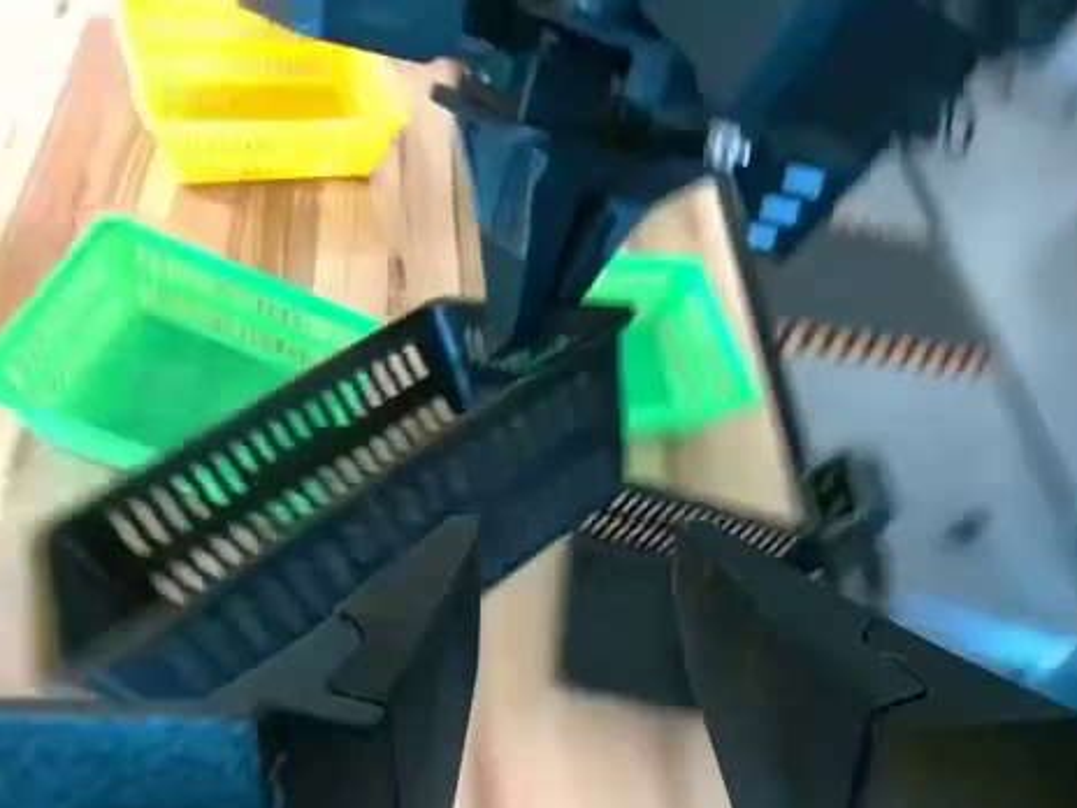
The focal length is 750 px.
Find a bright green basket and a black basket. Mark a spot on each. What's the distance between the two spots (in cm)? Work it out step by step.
Bright green basket: pixel (690, 384), depth ≈ 50.5 cm
Black basket: pixel (623, 641), depth ≈ 41.1 cm
Difference in the image plane ≈ 15.7 cm
Depth difference = 50.5 - 41.1 = 9.4 cm
Distance = sqrt(difference in the image plane^2 + depth difference^2) = sqrt(15.7^2 + 9.4^2) = 18.3 cm
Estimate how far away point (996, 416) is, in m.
2.035
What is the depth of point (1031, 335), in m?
2.271
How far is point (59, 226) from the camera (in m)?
0.426
